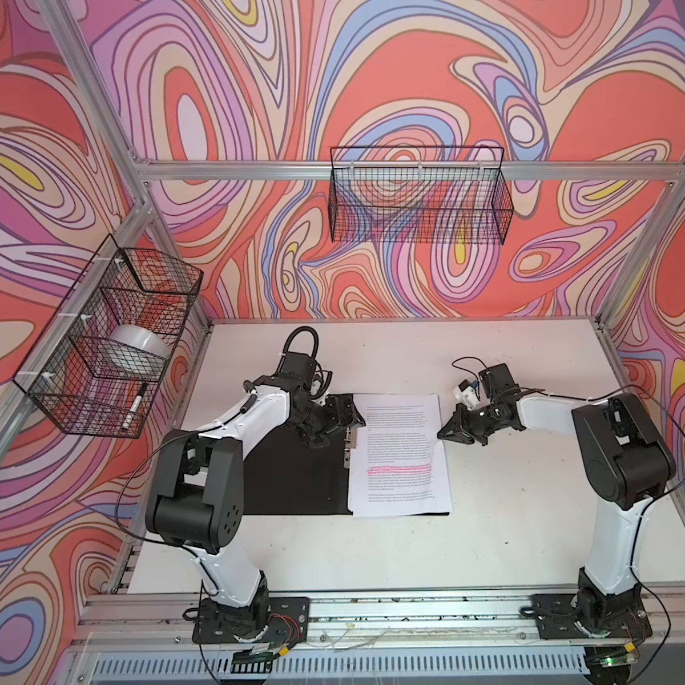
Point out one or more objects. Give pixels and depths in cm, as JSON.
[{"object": "white tape roll", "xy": [133, 349], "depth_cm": 70.8}, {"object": "aluminium front rail", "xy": [124, 624], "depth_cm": 75.4}]
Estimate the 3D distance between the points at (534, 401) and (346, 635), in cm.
52.6
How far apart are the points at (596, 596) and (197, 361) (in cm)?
109.1
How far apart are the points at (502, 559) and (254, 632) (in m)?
0.468
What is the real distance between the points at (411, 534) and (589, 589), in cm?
32.9
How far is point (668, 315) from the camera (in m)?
1.007
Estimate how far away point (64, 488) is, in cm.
72.8
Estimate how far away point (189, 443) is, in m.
0.512
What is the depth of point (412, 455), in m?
0.957
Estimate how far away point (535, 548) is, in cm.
83.2
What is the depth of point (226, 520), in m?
0.488
